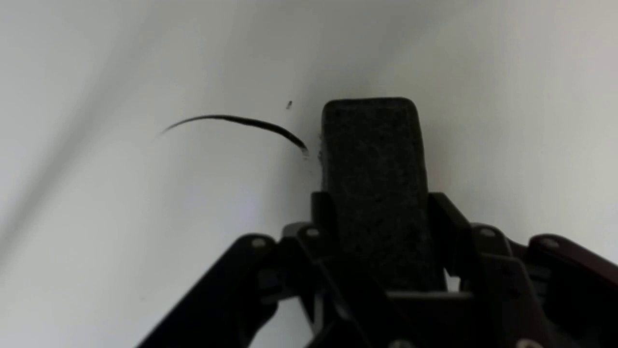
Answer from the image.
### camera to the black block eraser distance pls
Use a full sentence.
The depth of the black block eraser is 16.1 centimeters.

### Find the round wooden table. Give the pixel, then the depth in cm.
I can't tell, because I don't see any round wooden table.

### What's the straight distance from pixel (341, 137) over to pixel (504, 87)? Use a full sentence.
The segment joining pixel (341, 137) and pixel (504, 87) has a length of 11.2 centimeters.

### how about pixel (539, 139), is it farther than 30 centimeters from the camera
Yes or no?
no

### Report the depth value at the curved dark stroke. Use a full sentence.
From the viewpoint of this photo, the curved dark stroke is 20.6 centimeters away.

